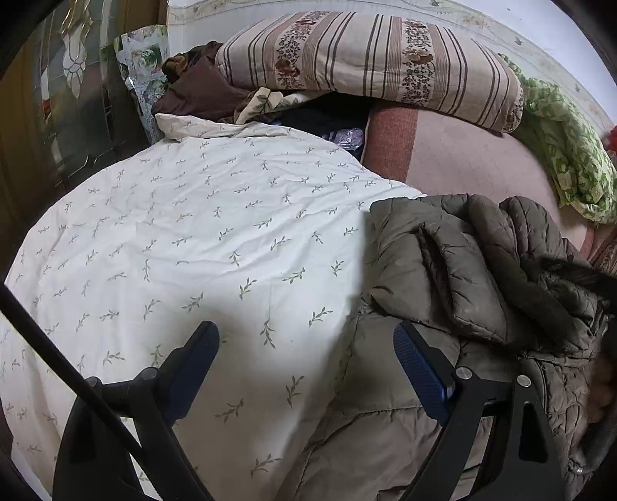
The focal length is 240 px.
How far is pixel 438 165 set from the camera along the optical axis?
16.56 inches

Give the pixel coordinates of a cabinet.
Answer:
[57, 116]

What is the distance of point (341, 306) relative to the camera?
0.23 m

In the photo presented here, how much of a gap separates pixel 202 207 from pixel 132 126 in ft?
2.46

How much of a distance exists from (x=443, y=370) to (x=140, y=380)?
0.363 feet

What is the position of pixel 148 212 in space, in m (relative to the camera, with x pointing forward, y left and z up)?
(0.301, 0.247, 0.071)

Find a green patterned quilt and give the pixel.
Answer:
(559, 127)

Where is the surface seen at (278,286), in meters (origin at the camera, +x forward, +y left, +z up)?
(0.236, 0.029, -0.028)

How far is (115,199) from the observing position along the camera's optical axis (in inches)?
12.35

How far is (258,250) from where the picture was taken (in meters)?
0.27

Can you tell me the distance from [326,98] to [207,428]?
0.66 metres

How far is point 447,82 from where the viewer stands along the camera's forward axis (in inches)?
12.57

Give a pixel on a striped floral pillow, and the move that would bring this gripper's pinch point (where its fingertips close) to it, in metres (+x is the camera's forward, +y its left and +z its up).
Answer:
(366, 58), offset (0.216, -0.121, 0.447)

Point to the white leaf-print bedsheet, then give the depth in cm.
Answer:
(192, 239), 27.1 cm

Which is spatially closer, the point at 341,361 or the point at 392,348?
the point at 392,348

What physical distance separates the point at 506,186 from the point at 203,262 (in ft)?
1.98

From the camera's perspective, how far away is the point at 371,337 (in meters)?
0.17

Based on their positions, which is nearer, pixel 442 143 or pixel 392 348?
pixel 392 348

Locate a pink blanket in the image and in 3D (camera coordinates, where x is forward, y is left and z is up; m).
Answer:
(463, 162), at (0.397, -0.333, 0.205)

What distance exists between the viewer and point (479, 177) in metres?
0.39

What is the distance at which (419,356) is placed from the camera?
83 millimetres

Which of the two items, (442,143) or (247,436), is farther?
(442,143)

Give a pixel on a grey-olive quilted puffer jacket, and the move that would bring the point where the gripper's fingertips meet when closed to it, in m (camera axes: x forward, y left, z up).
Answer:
(475, 269), offset (0.032, -0.140, 0.025)
